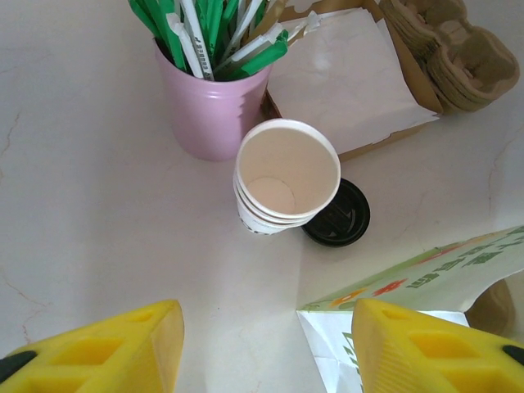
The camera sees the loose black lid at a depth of 40.6 cm.
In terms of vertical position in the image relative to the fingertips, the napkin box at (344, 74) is further up.
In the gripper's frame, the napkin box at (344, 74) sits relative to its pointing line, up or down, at 3.2 cm up.
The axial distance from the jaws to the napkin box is 40.7 cm.
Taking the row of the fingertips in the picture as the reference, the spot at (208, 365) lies below it.
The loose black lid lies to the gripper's right.
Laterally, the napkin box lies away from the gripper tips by 10.9 cm right.
